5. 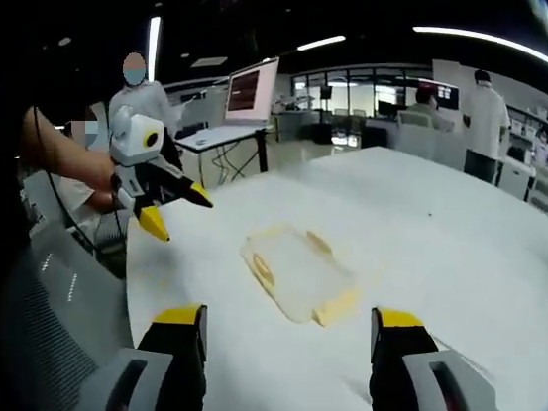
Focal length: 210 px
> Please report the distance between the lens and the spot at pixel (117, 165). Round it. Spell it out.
twenty-four centimetres
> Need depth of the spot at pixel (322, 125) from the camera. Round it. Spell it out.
four hundred eighty-two centimetres
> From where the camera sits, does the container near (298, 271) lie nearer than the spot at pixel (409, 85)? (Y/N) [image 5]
Y
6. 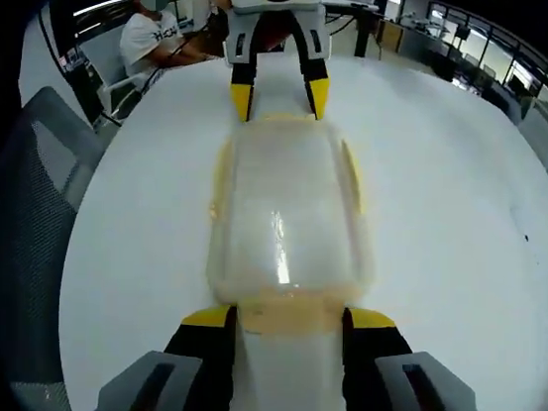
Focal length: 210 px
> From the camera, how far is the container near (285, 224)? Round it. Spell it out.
fifteen centimetres
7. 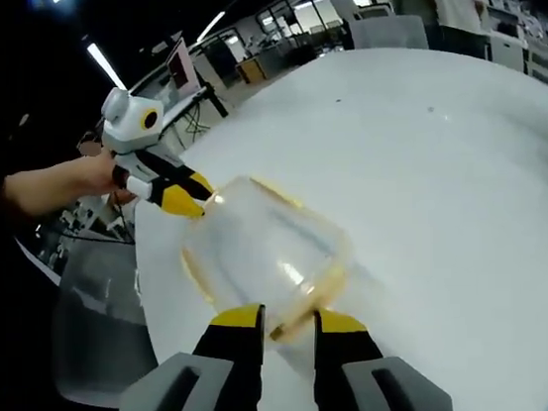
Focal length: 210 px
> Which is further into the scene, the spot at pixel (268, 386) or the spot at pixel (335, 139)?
the spot at pixel (335, 139)
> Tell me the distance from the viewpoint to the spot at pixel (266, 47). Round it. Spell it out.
four hundred thirty-four centimetres
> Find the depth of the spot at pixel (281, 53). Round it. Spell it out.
four hundred nineteen centimetres
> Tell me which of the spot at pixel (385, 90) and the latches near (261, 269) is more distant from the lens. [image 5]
the spot at pixel (385, 90)
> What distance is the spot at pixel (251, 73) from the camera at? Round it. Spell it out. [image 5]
sixty-eight centimetres
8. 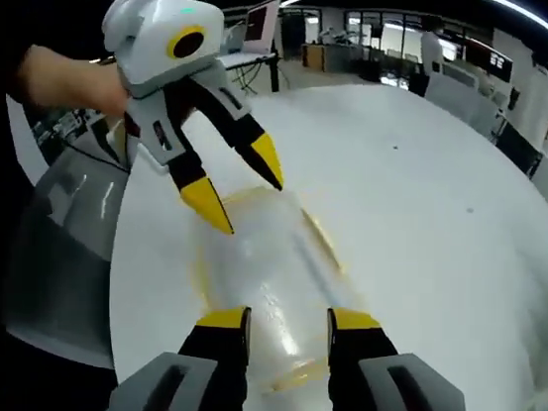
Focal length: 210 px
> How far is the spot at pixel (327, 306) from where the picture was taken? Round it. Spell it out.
twenty centimetres
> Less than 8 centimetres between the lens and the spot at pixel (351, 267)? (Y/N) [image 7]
N
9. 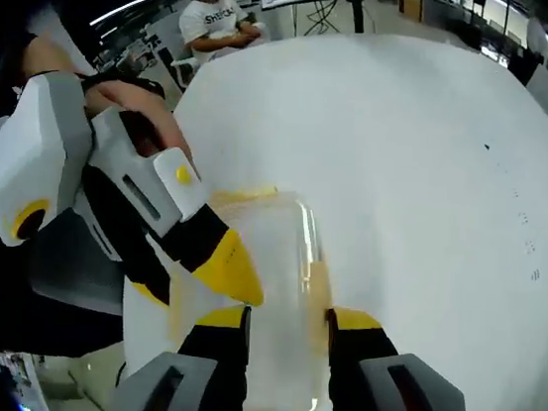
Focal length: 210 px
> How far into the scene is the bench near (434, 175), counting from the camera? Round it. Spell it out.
twenty centimetres
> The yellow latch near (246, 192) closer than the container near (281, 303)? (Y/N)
N
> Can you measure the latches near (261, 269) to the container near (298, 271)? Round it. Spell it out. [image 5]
six centimetres
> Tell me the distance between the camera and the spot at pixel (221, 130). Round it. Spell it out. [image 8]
eighteen centimetres
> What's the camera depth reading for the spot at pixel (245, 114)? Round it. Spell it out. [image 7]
sixty-eight centimetres
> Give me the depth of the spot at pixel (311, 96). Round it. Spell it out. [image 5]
five hundred thirty-three centimetres
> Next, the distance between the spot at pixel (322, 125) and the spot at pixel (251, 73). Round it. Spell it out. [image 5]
four hundred fifty-eight centimetres
